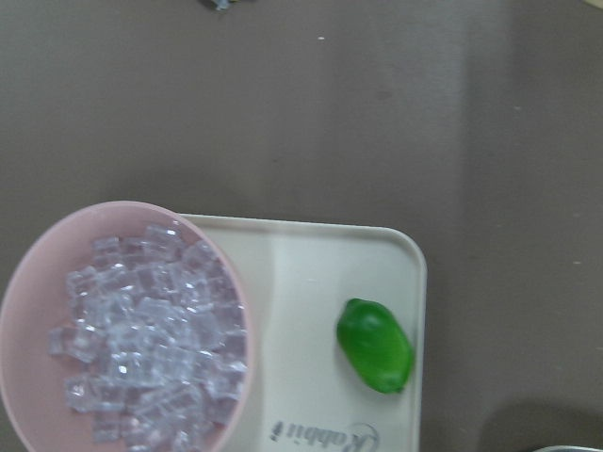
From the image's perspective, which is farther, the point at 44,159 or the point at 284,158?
the point at 44,159

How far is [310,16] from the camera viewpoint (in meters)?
0.413

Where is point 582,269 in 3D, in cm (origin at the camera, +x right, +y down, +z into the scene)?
(21.5, 3.5, 33.4)

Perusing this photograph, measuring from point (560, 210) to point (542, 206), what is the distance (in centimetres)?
1.3

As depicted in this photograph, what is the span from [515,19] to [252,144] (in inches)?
9.93

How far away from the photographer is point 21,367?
0.332 meters

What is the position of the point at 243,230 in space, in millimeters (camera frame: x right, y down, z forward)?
(-54, 5, 397)

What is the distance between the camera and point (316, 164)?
0.392 metres

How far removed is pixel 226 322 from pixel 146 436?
110mm

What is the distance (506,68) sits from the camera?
1.203 ft

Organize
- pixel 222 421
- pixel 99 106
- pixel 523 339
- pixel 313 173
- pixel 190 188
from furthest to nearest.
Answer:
pixel 99 106 > pixel 190 188 > pixel 313 173 > pixel 523 339 > pixel 222 421

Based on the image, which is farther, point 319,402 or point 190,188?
point 190,188

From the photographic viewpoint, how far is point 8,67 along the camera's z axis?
48.5cm

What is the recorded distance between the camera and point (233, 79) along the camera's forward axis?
42.2 cm

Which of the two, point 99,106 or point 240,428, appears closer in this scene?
point 240,428

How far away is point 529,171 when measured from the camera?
1.155ft

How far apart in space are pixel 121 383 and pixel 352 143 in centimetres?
27.3

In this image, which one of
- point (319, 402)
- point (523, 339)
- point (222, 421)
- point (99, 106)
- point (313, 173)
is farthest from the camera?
point (99, 106)

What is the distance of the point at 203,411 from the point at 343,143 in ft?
0.808

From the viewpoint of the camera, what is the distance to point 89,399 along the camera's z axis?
338mm

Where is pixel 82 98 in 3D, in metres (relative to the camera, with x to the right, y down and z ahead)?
(-0.232, -0.133, 0.458)

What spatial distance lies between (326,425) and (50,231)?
0.265 meters

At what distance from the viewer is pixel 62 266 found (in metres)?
0.354
